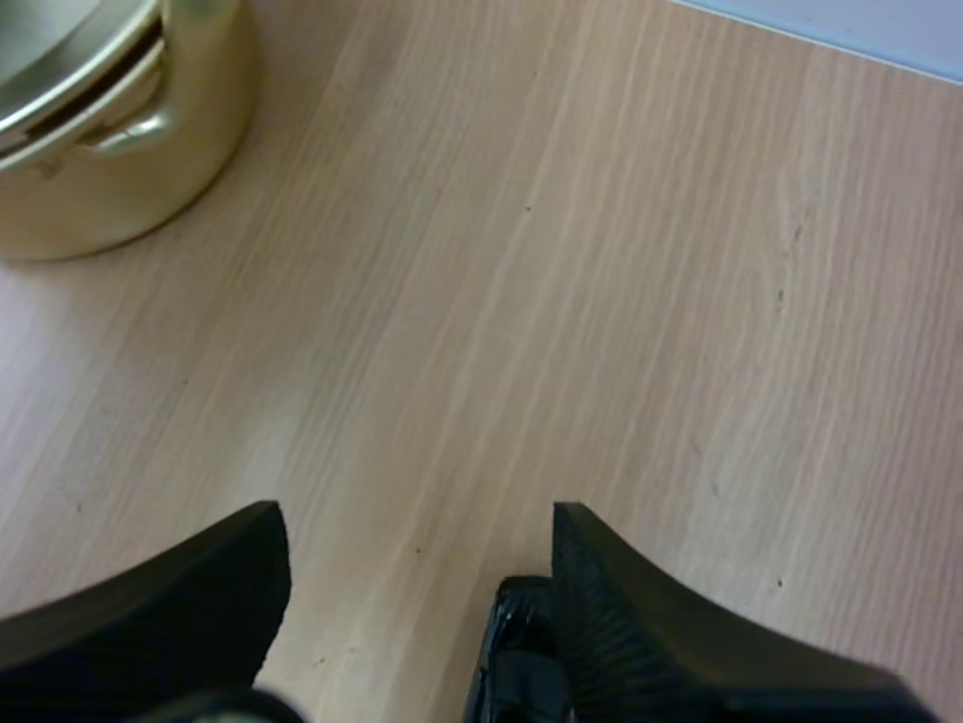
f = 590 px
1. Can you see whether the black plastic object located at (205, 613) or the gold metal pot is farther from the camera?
The gold metal pot
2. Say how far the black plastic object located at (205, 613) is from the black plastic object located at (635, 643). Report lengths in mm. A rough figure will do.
66 millimetres
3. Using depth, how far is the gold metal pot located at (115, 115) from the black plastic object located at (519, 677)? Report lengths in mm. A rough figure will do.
163 millimetres
